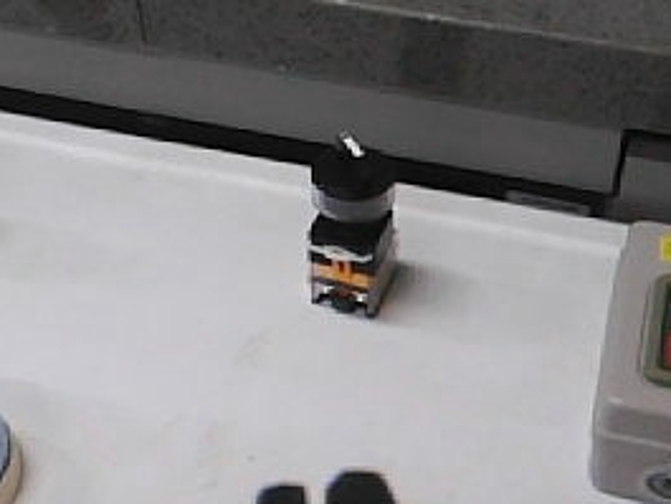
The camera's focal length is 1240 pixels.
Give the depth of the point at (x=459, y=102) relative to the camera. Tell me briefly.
Maybe 56.0 centimetres.
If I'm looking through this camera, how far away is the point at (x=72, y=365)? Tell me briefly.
The depth is 50.0 centimetres.
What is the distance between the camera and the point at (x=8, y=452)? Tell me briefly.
Roughly 44.9 centimetres from the viewpoint.
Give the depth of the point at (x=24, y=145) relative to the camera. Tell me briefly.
61.0 centimetres, roughly.
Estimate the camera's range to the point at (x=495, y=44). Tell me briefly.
51.7 centimetres, roughly.
